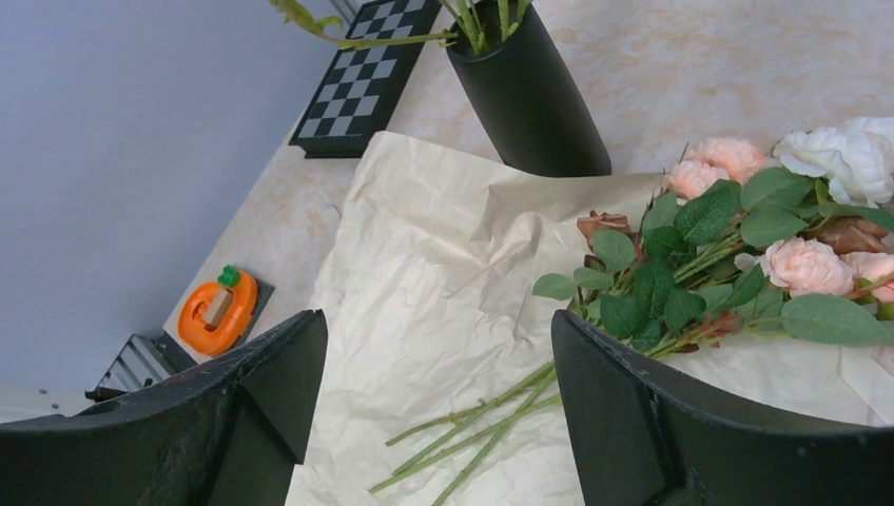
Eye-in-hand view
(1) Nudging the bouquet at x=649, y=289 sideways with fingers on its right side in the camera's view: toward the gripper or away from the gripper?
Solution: toward the gripper
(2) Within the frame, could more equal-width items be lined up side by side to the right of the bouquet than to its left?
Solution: no
